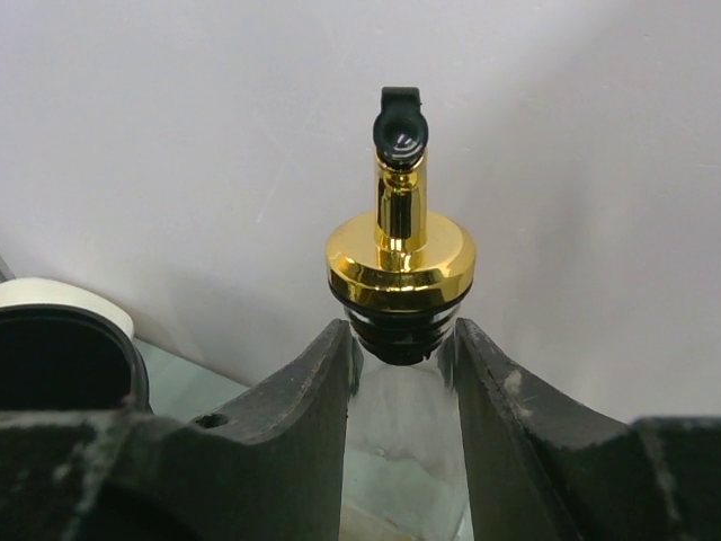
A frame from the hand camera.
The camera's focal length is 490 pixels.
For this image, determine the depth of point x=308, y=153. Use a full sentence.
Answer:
Relative to the camera, point x=308, y=153 sits at a depth of 37.1 cm.
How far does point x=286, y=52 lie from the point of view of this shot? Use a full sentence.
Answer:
Point x=286, y=52 is at a depth of 33.1 cm.
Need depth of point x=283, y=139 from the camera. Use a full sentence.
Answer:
The depth of point x=283, y=139 is 37.4 cm.
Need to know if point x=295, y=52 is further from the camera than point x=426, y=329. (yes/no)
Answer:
Yes
